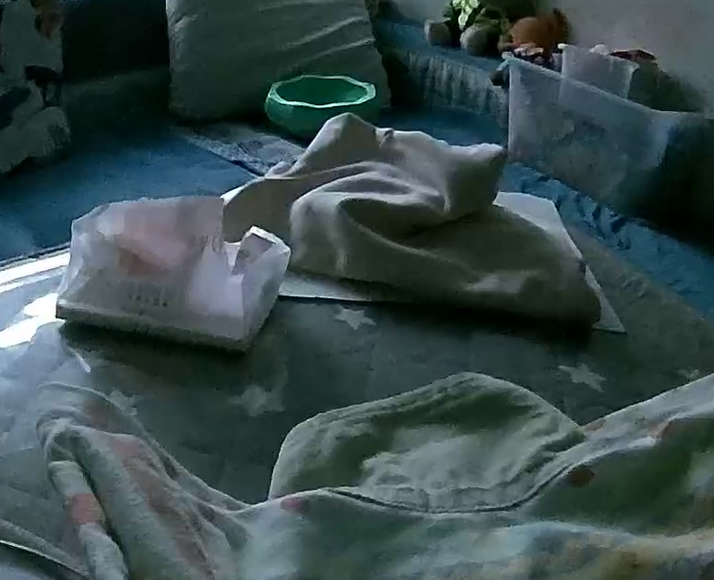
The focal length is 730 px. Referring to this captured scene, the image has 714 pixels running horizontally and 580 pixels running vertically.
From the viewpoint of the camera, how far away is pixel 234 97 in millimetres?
1778

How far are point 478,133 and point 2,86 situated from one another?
44.14 inches

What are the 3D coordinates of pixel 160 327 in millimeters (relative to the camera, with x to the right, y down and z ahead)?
(-107, 19, 387)

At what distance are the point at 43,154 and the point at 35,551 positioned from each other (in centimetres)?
145.9

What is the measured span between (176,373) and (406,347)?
0.133 m

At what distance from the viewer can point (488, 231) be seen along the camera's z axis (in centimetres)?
50.5

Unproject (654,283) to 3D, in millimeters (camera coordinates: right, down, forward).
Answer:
(237, -17, 545)

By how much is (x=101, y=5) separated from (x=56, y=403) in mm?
1607

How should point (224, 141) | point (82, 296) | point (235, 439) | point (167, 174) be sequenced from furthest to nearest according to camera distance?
point (224, 141) → point (167, 174) → point (82, 296) → point (235, 439)

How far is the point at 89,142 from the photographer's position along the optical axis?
65.09 inches

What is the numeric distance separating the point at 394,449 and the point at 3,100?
1.555 meters

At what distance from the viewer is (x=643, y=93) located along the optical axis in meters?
1.454

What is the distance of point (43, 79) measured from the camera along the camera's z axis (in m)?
1.551

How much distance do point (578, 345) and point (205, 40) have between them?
1.540 metres

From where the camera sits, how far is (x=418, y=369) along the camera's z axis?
1.320 feet

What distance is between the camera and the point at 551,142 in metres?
1.578

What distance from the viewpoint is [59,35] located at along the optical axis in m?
1.563

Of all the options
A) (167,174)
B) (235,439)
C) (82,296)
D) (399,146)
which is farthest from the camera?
(167,174)

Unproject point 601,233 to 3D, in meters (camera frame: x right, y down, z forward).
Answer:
(0.480, -0.130, 1.374)

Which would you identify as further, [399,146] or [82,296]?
[399,146]

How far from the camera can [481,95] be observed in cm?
178.9

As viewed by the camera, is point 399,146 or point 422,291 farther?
point 399,146

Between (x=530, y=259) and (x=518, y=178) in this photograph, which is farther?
(x=518, y=178)
